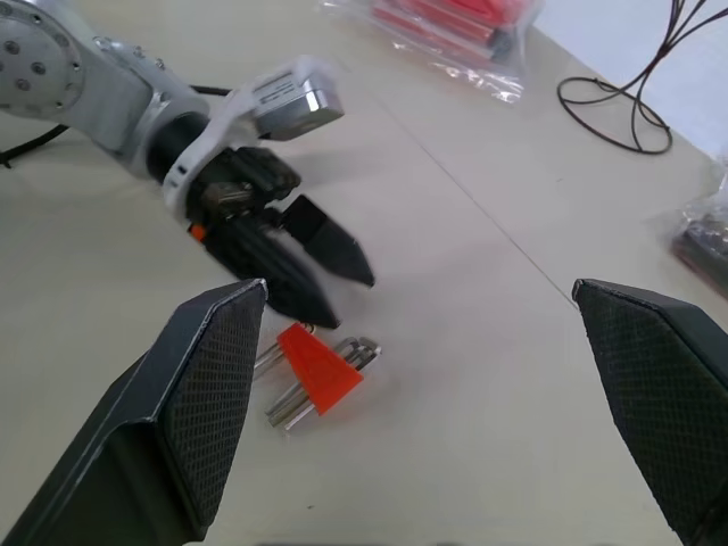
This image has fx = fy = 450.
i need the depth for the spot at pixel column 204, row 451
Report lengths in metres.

0.068 m.

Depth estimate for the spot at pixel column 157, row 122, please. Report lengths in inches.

9.2 in.

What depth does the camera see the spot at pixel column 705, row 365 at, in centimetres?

6.2 cm.

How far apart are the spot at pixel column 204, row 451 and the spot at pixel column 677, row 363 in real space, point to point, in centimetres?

7.3 cm.

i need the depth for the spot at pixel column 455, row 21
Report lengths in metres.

0.542 m.

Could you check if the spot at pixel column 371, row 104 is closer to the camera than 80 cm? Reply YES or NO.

YES.

